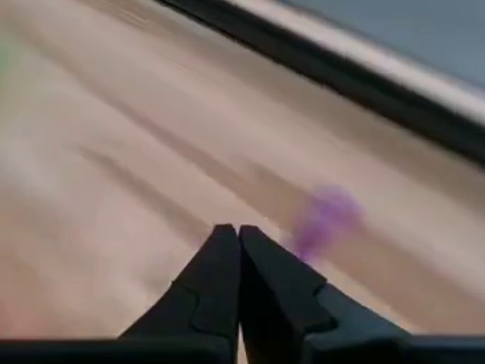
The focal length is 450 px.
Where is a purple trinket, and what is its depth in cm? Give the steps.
Location: (326, 217)
Edge pixels: (305, 203), (334, 240)
Apparent span = √((334 - 305)² + (240 - 203)²) = 47 px
Real span ≈ 2.9 cm
Depth = focal length × real span / apparent span = 450 × 2.9 / 47 = 27.8 cm
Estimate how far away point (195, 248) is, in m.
0.307
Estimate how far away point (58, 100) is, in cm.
39.9
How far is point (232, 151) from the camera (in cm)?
32.3
